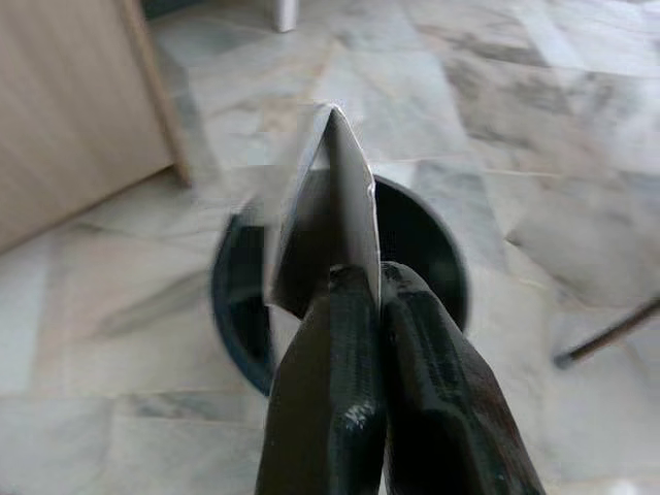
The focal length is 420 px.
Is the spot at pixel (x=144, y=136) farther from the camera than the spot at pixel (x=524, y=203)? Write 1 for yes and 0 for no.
0
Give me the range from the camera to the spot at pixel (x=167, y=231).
around 811 mm
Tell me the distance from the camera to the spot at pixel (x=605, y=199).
around 951 mm
